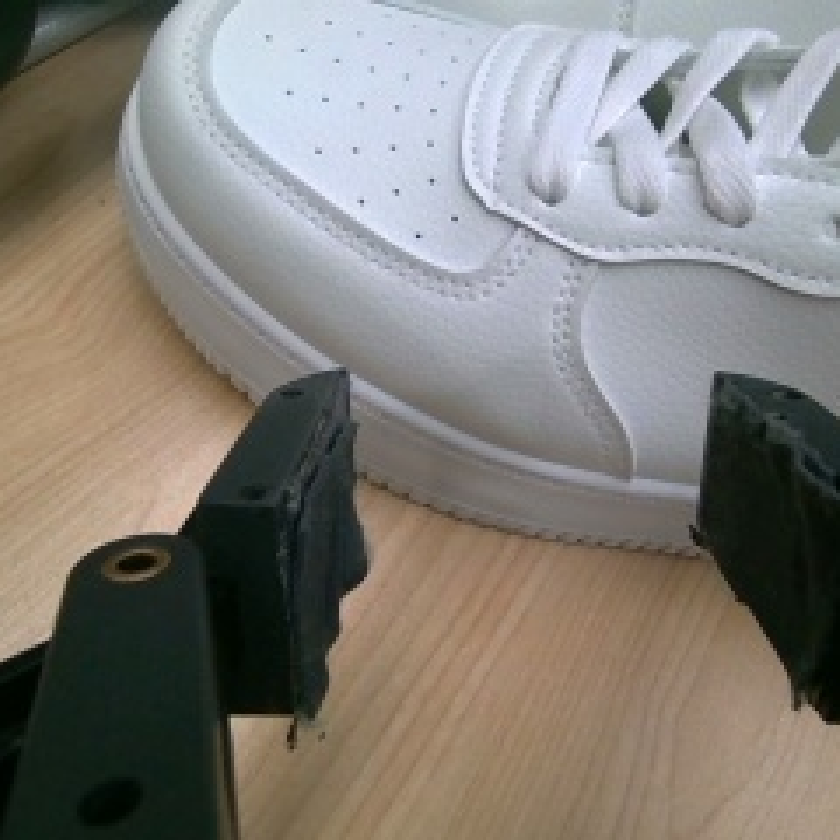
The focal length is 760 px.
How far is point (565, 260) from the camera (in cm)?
13.8
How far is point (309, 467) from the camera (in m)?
0.083
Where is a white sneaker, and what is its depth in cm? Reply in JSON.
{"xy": [421, 215], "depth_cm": 14.0}
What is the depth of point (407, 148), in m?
0.143
